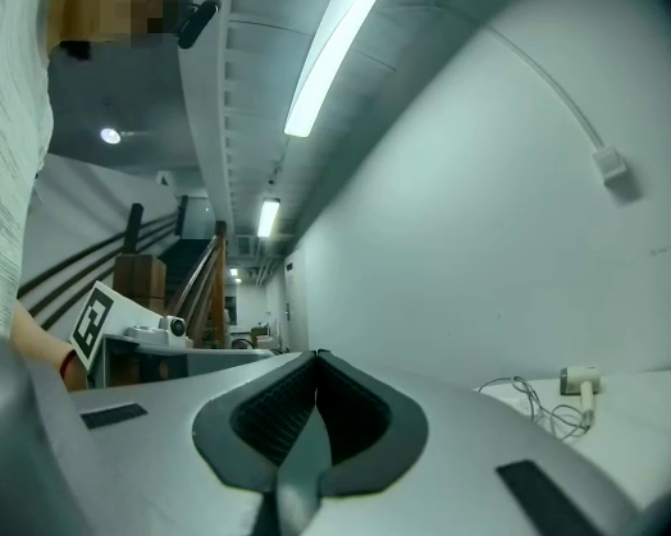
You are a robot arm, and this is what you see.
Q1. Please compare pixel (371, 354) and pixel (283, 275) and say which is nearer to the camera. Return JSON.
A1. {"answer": "pixel (371, 354)"}

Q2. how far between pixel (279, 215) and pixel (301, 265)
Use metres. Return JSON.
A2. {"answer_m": 0.84}

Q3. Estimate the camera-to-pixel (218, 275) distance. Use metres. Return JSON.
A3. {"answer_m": 2.06}

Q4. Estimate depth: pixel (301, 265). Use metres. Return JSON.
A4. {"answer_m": 2.60}

